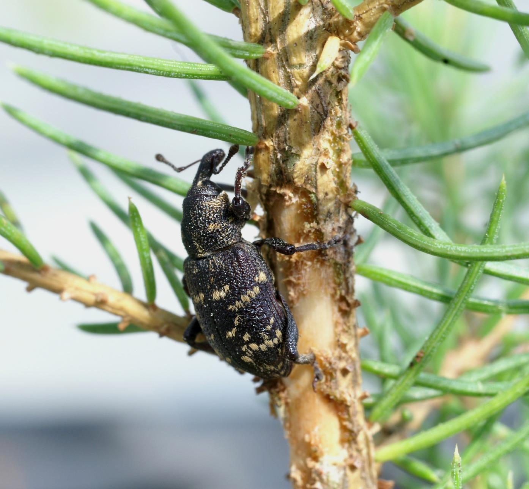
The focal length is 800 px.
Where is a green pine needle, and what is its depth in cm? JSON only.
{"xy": [139, 110], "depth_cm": 4.1}
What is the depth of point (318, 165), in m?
0.042
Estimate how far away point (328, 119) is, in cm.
4.2
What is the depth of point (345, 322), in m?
0.045
